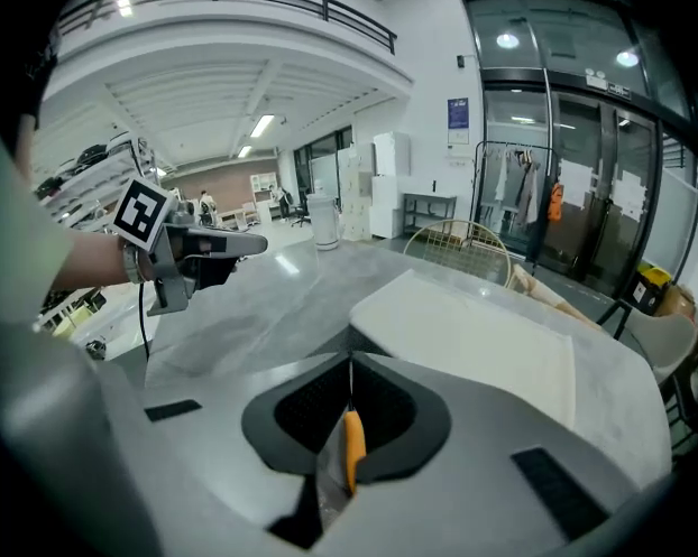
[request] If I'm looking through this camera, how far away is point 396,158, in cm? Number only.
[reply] 213.7
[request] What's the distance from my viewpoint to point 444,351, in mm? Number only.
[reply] 134
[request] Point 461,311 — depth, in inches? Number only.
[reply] 6.7
